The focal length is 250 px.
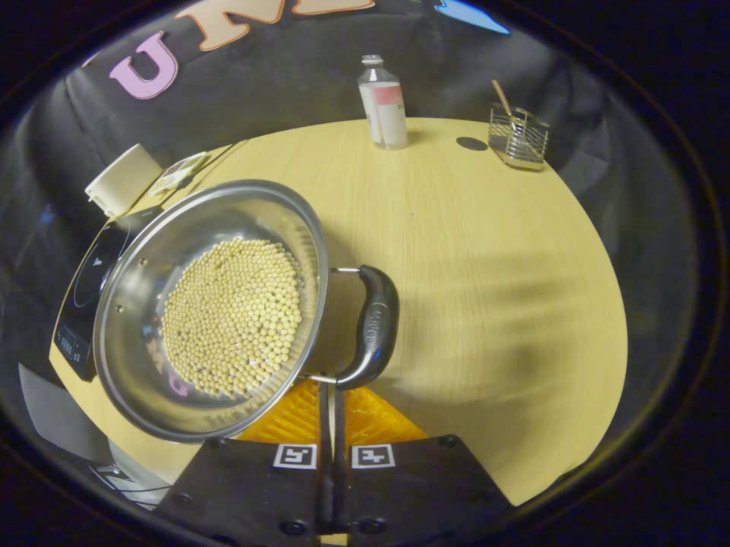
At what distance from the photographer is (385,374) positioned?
178 millimetres

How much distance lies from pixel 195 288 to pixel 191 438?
195 millimetres

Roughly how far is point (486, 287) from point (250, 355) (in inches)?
8.84

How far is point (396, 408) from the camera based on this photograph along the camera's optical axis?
16.0 cm

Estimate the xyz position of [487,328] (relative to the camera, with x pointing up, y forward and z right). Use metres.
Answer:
(-0.052, 0.187, 0.106)

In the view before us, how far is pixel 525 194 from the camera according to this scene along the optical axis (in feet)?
0.87

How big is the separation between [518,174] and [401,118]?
0.658ft

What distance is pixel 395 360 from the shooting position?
0.18 meters

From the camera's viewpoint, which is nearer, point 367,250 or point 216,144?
point 367,250

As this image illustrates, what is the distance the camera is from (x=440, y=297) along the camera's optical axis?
20.8 cm

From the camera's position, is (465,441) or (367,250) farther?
(367,250)

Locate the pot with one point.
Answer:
(214,311)

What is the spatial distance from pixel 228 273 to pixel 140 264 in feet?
0.41

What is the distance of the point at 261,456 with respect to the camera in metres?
0.05

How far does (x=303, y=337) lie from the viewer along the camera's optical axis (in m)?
0.19

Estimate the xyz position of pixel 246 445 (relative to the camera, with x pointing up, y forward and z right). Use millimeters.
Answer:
(-66, 55, -37)

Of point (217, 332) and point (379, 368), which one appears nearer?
point (379, 368)

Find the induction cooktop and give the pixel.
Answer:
[85, 304]

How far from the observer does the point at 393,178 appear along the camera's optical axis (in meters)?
0.30
